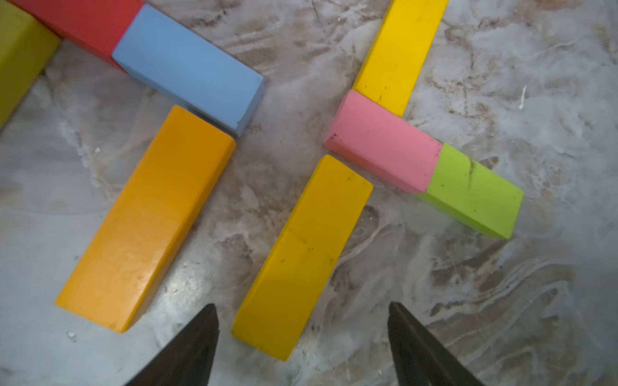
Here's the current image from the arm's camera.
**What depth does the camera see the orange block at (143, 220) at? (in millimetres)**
92 millimetres

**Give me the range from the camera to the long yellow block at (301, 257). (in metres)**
0.10 metres

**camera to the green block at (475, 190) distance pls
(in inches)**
5 inches

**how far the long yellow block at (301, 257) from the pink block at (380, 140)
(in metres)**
0.07 metres

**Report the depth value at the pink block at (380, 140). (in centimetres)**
11 centimetres

